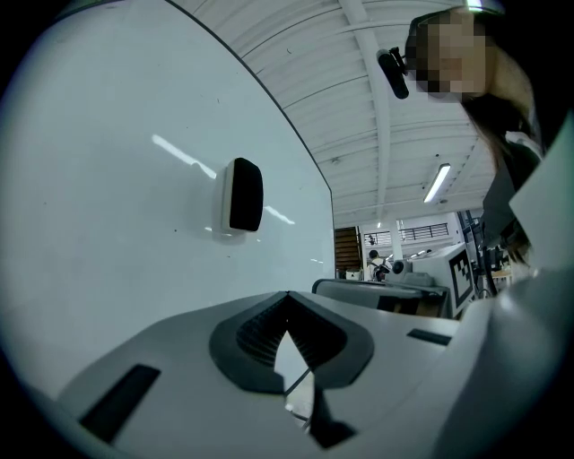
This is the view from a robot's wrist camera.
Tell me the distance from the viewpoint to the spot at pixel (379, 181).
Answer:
The spot at pixel (379, 181) sits about 222.9 cm away.
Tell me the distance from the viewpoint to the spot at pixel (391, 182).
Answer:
The spot at pixel (391, 182) sits about 219.6 cm away.
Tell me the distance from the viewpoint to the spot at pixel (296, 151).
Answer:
The spot at pixel (296, 151) sits about 47.0 cm away.
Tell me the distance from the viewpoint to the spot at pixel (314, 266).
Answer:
The spot at pixel (314, 266) sits about 48.1 cm away.
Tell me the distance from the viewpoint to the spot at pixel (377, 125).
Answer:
The spot at pixel (377, 125) sits about 128.8 cm away.
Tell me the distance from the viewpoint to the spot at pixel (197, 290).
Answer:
The spot at pixel (197, 290) sits about 14.5 cm away.
